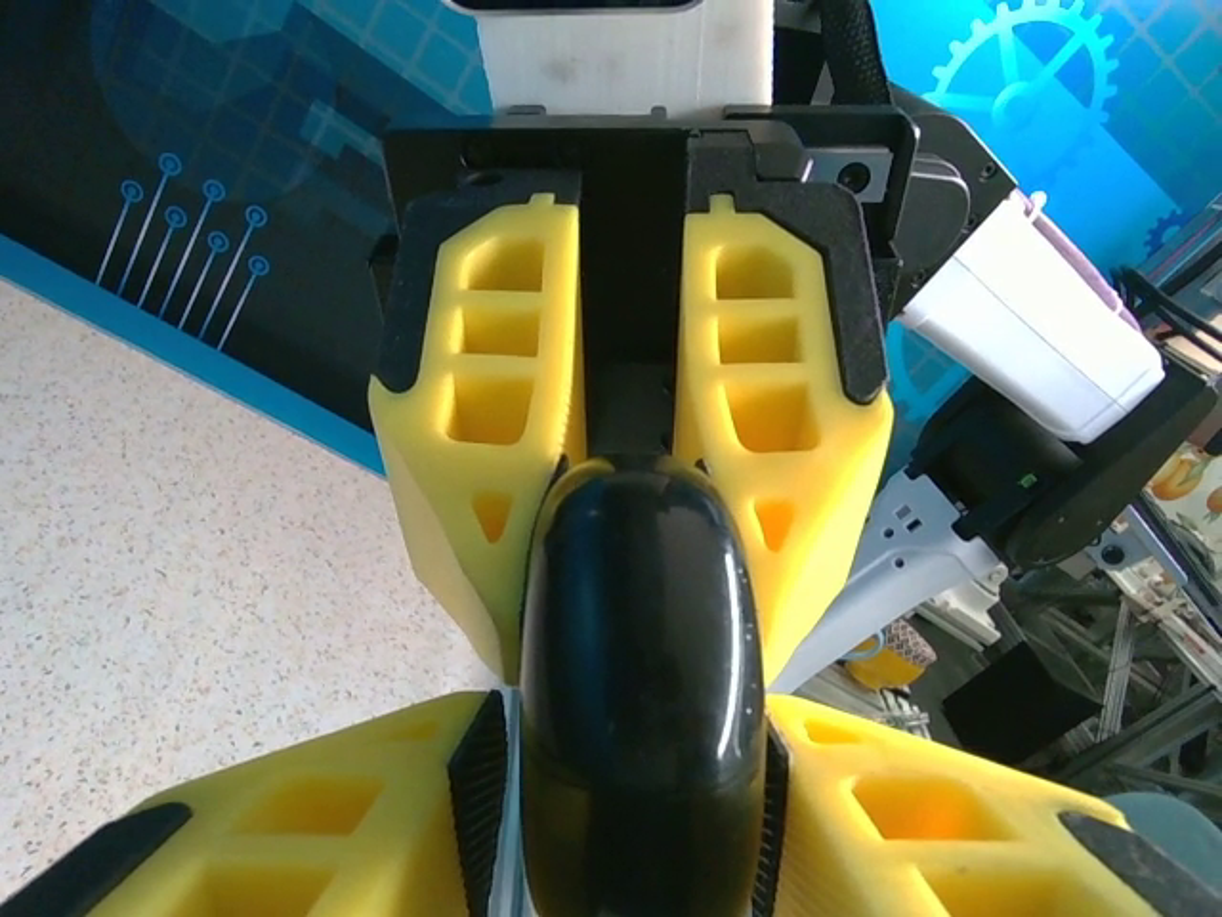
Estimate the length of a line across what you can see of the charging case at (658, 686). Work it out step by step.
Real size: about 2.1 cm
Endpoints: (522, 686), (762, 686)
Size in the image = 762 - 522 = 240 px
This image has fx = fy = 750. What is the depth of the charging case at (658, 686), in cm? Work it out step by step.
Depth = focal length * real size / size in the image = 750 * 2.1 / 240 = 6.6 cm
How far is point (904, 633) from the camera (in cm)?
95.5
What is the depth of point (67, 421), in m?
0.52
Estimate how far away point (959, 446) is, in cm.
40.6
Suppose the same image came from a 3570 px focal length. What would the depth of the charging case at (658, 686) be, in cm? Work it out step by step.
Depth = focal length * real size / size in the image = 3570 * 2.1 / 240 = 31.2 cm
